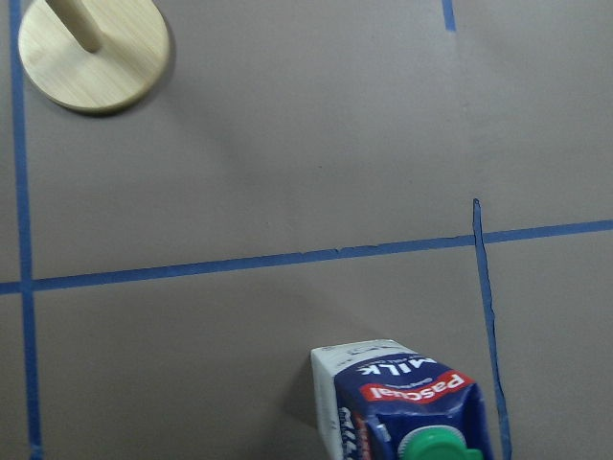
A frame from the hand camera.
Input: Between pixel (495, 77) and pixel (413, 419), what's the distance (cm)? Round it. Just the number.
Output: 35
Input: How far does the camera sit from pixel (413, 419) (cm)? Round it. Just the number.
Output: 22
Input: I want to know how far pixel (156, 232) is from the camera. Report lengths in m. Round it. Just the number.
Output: 0.39
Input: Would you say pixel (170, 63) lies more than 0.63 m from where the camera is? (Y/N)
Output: N
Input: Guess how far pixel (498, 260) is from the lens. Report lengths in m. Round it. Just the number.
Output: 0.42
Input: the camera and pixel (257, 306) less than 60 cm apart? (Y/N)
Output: Y
